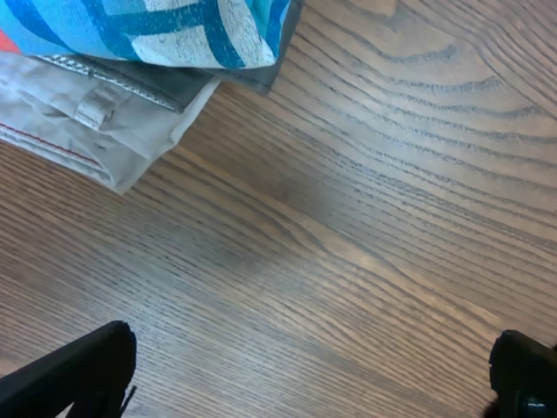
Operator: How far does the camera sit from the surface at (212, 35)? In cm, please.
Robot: about 11.9 centimetres
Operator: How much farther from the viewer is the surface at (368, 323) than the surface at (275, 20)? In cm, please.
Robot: about 10.2 centimetres
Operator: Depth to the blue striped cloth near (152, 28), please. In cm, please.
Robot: about 11.8 centimetres
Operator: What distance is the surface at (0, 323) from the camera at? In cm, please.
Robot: about 23.6 centimetres
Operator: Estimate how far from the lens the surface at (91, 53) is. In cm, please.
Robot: about 13.3 centimetres
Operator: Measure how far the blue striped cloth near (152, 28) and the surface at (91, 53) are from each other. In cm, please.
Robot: about 2.9 centimetres
